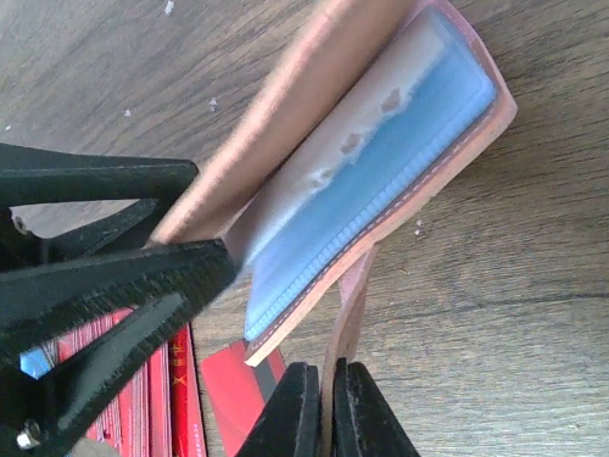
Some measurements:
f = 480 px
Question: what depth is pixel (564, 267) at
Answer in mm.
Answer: 129 mm

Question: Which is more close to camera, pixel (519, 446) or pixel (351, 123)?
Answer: pixel (351, 123)

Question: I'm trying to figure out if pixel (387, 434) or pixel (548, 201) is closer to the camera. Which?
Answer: pixel (387, 434)

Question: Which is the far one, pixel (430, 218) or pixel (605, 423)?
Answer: pixel (430, 218)

